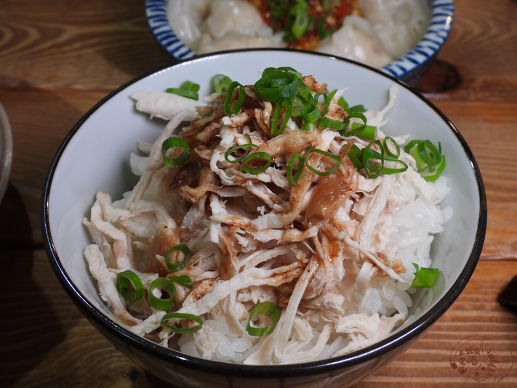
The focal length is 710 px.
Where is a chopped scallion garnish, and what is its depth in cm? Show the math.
Position in the image: (276, 86)
Opposite edges: (254, 91), (297, 81)
Size in pixels = sqrt((297 - 254)^2 + (91 - 81)^2) = 44 px
Physical size: about 1.2 cm
Depth = focal length * physical size / size in pixels = 710 * 1.2 / 44 = 19.4 cm
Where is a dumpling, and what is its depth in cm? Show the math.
Position in the image: (232, 42)
Opposite edges: (198, 44), (272, 41)
Size in pixels = sqrt((272 - 198)^2 + (44 - 41)^2) = 74 px
Physical size: about 3.4 cm
Depth = focal length * physical size / size in pixels = 710 * 3.4 / 74 = 32.6 cm
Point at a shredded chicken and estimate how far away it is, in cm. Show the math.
Position in the image: (256, 231)
Opposite edges: (94, 208), (411, 270)
Size in pixels = sqrt((411 - 94)^2 + (270 - 208)^2) = 323 px
Physical size: about 8.9 cm
Depth = focal length * physical size / size in pixels = 710 * 8.9 / 323 = 19.6 cm
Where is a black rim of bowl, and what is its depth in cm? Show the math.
Position in the image: (264, 368)
Opposite edges: (51, 265), (471, 275)
Size in pixels = sqrt((471 - 51)^2 + (275 - 265)^2) = 420 px
Physical size: about 10.1 cm
Depth = focal length * physical size / size in pixels = 710 * 10.1 / 420 = 17.1 cm
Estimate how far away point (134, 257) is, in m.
0.22
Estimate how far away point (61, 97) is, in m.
0.32
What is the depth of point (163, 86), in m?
0.24
